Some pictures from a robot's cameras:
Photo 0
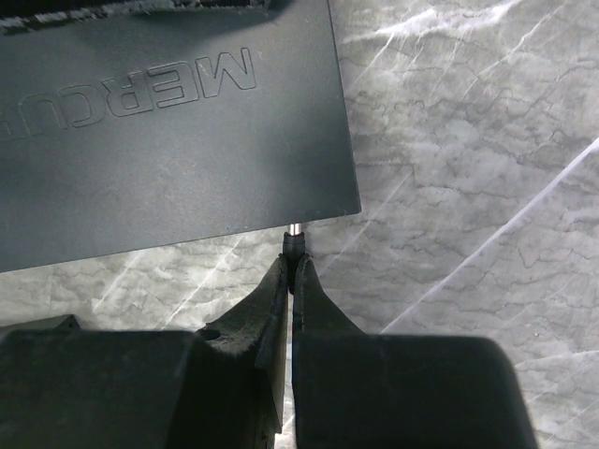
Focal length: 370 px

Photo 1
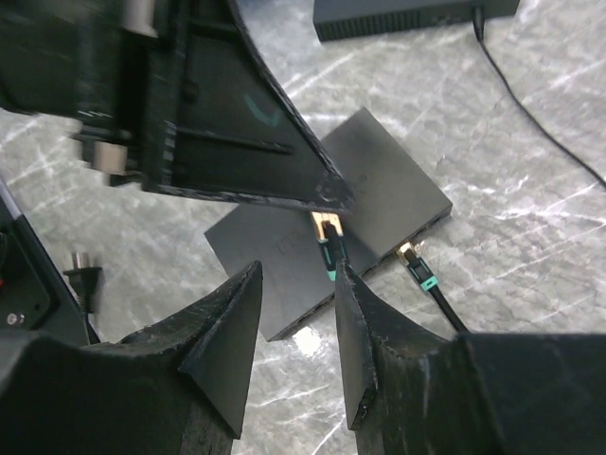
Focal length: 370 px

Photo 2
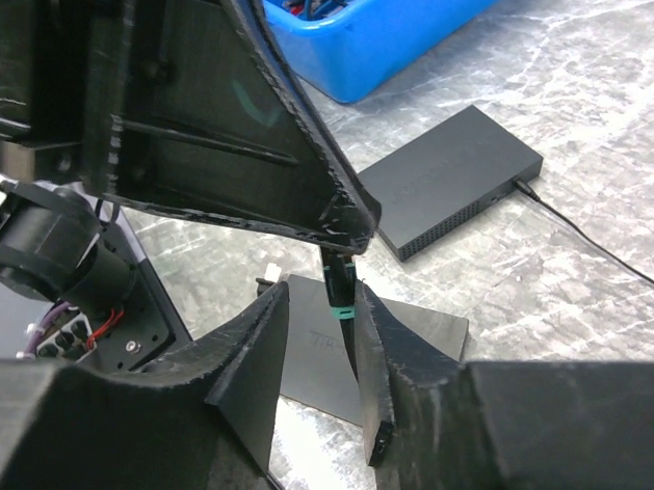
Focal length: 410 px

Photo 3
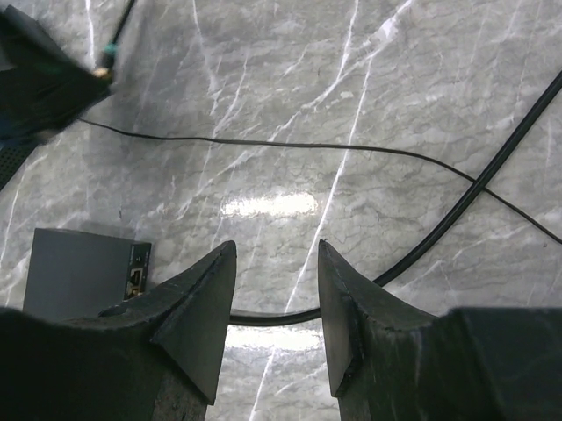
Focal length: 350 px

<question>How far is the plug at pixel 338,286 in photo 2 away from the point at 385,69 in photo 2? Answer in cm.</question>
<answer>41.7cm.</answer>
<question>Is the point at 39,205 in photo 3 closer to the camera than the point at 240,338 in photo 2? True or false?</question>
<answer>False.</answer>
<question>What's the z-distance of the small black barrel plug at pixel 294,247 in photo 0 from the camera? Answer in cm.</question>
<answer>14.2cm.</answer>
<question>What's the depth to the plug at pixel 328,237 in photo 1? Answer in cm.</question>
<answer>17.2cm.</answer>
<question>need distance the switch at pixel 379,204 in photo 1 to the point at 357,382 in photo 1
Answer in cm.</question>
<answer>19.0cm.</answer>
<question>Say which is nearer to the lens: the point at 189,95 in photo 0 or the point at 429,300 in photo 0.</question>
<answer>The point at 189,95 in photo 0.</answer>
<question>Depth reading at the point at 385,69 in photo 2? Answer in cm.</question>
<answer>49.0cm.</answer>
